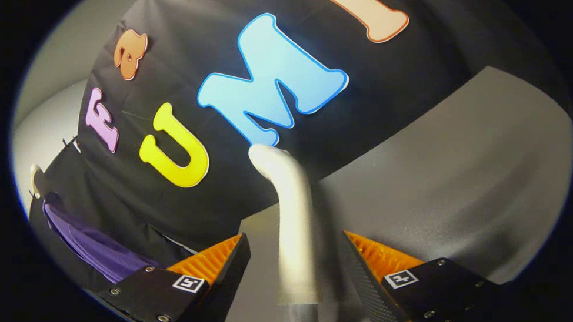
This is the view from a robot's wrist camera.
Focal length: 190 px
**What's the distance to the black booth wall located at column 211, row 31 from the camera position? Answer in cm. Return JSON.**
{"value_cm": 38.6}

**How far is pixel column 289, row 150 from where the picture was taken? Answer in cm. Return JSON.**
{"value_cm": 54.0}

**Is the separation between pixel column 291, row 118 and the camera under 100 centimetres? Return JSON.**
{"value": true}

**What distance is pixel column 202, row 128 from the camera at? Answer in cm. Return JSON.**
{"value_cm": 54.9}

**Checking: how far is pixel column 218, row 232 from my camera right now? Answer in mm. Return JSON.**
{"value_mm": 774}

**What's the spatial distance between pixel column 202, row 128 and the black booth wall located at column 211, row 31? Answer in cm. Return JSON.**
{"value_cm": 34.2}

